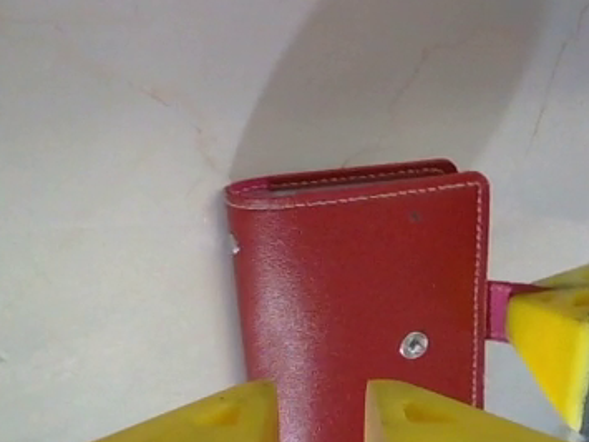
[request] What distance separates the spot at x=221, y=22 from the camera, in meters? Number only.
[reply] 0.179
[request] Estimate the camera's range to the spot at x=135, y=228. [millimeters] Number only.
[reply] 175
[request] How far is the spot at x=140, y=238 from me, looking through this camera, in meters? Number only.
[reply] 0.176
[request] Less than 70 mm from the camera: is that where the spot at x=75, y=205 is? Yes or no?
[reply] no
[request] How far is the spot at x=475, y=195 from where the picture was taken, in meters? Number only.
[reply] 0.191
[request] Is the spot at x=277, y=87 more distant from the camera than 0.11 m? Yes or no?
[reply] yes
